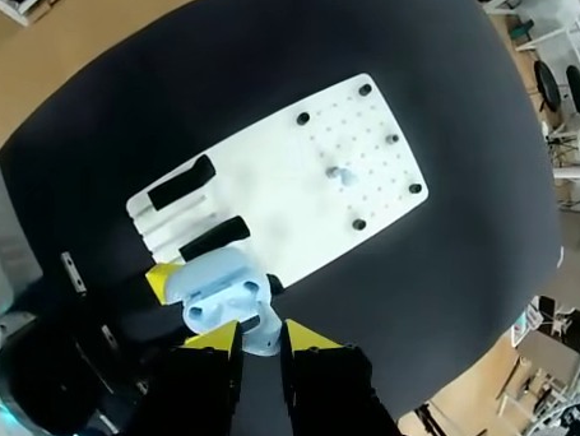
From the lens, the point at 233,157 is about 10.0 inches away.
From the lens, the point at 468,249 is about 12.4 inches away.
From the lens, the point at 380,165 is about 11.0 inches away.
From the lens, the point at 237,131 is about 10.1 inches away.
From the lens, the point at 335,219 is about 10.8 inches away.
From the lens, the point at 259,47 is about 10.0 inches away.
